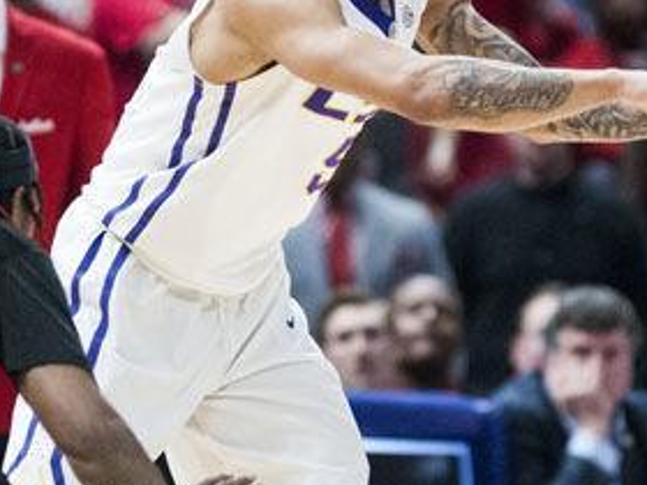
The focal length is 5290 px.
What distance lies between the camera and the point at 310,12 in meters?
10.9

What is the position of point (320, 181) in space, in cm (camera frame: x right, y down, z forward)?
(-1, -14, 1167)

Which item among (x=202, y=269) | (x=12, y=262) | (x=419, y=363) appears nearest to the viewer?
(x=12, y=262)

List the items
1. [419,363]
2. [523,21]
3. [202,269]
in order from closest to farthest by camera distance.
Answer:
[202,269]
[419,363]
[523,21]

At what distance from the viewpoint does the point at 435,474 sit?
14316mm

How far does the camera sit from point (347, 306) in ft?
55.2

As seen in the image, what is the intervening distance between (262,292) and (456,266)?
25.0 ft

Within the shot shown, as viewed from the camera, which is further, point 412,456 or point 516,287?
point 516,287

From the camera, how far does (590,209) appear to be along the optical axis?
63.5 feet

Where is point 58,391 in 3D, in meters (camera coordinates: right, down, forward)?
(-0.47, 0.27, 9.43)

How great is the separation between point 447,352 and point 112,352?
18.8ft

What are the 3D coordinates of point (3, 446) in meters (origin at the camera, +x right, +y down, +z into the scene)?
(-0.81, 0.52, 13.45)

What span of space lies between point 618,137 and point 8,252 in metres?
2.33

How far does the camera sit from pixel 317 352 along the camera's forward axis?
39.5 feet

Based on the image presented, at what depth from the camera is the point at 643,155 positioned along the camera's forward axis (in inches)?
828

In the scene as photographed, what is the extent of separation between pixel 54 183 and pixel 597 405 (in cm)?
244

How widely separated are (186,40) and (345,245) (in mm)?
7500

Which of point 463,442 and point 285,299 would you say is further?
point 463,442

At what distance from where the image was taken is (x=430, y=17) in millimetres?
12181

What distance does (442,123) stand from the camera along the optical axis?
34.5ft

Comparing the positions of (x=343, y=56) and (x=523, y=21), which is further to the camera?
(x=523, y=21)

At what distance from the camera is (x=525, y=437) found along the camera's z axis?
1514 cm

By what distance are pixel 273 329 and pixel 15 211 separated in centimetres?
174
